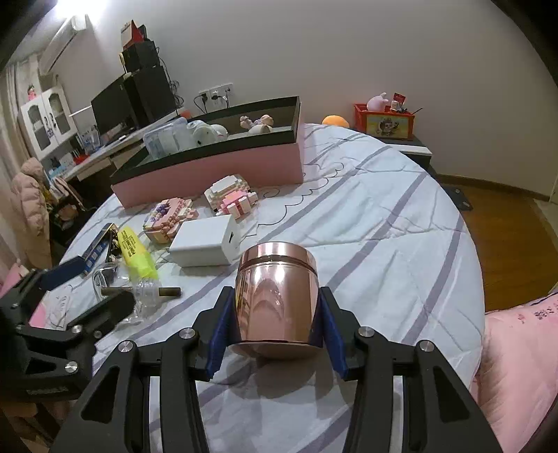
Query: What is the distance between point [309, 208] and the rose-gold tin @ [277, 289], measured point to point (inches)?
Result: 4.3
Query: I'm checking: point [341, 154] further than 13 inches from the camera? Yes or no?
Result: no
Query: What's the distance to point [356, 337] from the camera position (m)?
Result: 0.071
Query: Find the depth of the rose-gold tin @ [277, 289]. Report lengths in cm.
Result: 9.5
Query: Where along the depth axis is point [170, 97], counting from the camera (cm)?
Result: 106.4
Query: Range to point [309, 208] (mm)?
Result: 187
